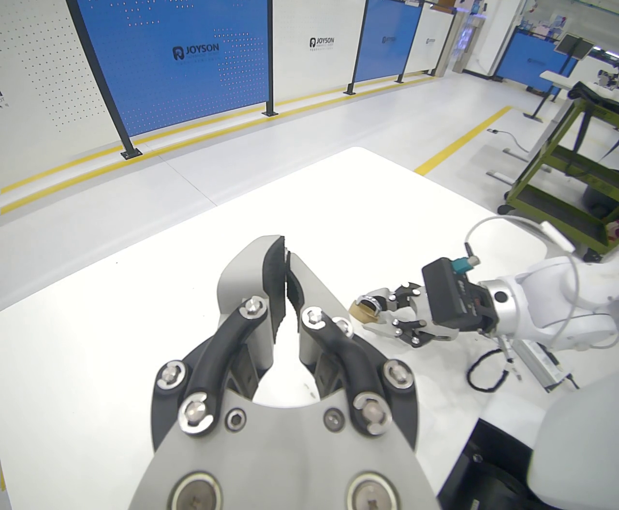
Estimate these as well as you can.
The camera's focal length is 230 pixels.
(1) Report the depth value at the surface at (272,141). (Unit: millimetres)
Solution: Around 2030 millimetres.
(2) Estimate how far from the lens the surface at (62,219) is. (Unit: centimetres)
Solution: Around 130.4 centimetres.
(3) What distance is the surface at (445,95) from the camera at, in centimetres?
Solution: Around 339.5 centimetres.
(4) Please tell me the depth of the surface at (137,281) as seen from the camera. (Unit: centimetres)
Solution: Around 39.9 centimetres.
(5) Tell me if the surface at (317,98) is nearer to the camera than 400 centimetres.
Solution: Yes.
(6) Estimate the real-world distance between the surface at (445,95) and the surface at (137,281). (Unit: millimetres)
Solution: Around 4742 millimetres.
